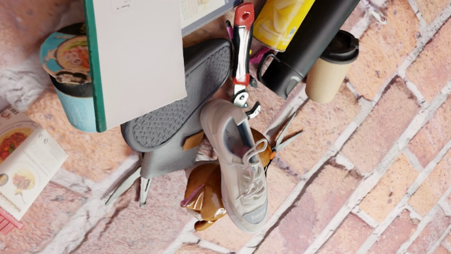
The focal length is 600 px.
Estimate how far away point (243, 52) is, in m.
0.982
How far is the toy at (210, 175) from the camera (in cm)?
106.4
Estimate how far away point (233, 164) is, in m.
0.929
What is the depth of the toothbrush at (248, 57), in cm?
99.2
